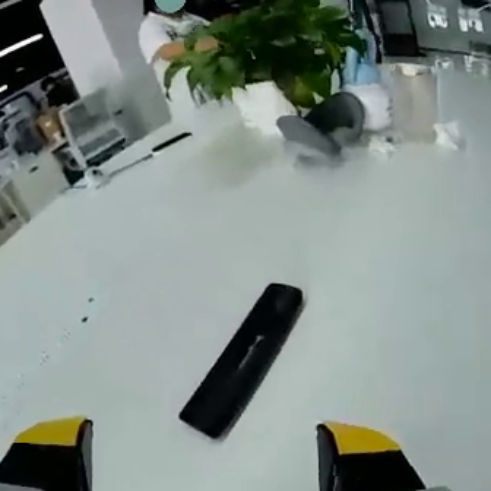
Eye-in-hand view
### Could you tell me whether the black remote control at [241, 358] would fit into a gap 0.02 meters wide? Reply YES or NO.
NO

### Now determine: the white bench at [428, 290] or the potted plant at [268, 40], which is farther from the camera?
The potted plant

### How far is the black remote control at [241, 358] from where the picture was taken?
Around 0.243 meters

